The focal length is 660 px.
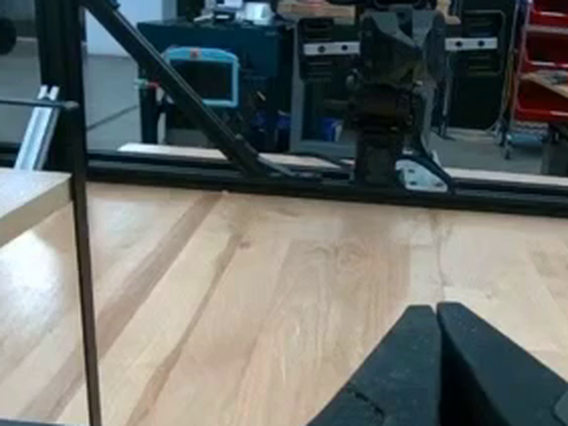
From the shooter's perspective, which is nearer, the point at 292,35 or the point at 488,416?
the point at 488,416

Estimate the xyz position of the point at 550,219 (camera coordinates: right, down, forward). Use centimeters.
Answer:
(30.6, 0.7, 72.0)

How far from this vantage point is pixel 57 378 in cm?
41.4

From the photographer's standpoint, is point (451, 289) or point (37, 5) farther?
point (37, 5)

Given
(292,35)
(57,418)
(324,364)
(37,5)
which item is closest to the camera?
(57,418)

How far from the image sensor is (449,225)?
689mm

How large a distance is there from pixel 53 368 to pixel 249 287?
0.544ft

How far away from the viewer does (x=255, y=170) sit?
771mm

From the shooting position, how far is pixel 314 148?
3.02m

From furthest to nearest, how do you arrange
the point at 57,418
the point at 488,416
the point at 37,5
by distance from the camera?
the point at 37,5, the point at 57,418, the point at 488,416

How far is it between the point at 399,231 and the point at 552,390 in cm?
60.7

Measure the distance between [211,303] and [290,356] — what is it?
0.10m

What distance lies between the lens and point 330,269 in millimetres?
573

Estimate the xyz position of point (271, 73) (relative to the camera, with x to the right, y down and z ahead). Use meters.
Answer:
(-0.043, -0.594, 2.827)

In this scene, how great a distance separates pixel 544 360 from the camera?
43.8 centimetres

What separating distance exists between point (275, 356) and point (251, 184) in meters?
0.35

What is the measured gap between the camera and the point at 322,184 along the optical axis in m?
0.76

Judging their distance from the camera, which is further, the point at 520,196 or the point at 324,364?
the point at 520,196

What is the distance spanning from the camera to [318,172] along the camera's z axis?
2.631 feet

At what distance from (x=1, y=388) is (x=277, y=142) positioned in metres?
2.65

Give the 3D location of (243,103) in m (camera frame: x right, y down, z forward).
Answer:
(-0.166, -0.474, 2.899)

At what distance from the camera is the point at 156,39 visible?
111.03 inches

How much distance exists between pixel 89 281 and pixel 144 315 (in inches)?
6.49
